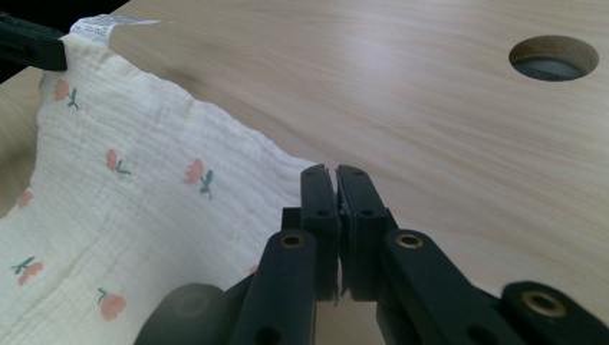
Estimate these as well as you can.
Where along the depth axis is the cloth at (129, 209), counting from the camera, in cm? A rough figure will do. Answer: About 20 centimetres.
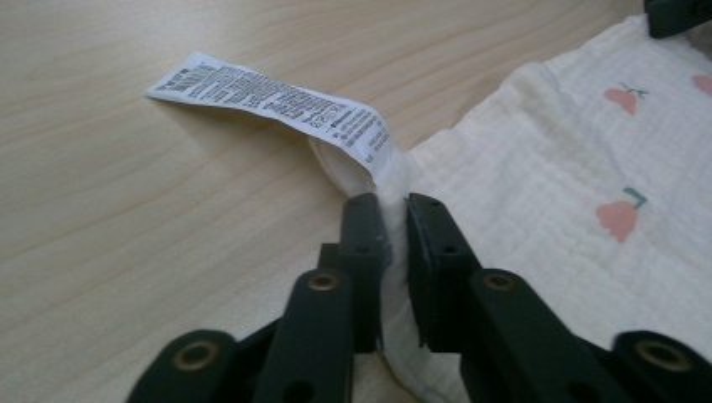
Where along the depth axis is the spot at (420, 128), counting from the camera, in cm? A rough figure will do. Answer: About 14 centimetres.
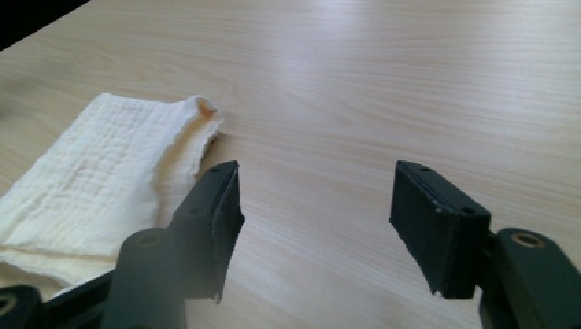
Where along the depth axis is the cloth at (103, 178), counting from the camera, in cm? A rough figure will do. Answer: About 23 centimetres.
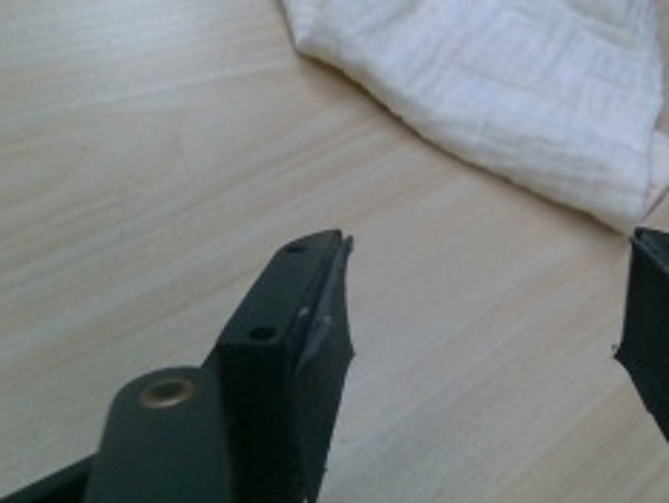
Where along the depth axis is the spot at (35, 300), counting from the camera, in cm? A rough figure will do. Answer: About 16 centimetres.
